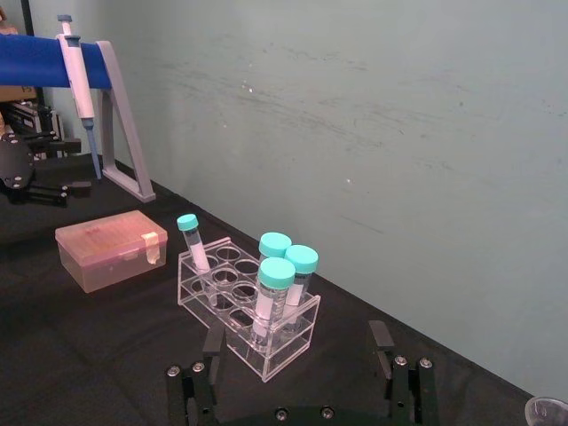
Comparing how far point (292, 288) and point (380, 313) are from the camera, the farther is point (380, 313).
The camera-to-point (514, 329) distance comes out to 63.3 cm.
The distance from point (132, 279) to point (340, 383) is 29.3 cm.
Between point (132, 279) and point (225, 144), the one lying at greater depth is point (225, 144).
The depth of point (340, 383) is 36.6 cm.
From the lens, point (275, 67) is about 80.0 cm away.
